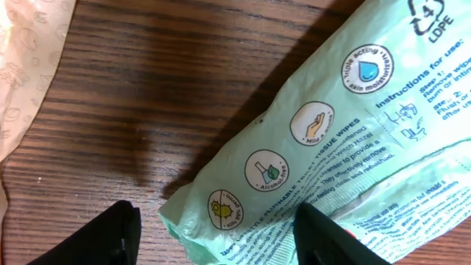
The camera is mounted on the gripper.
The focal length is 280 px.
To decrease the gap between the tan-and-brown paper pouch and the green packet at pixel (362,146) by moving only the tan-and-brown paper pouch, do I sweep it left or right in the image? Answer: Right
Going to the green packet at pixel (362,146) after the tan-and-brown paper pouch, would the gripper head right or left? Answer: Right
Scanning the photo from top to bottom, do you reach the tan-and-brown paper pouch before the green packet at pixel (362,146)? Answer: Yes
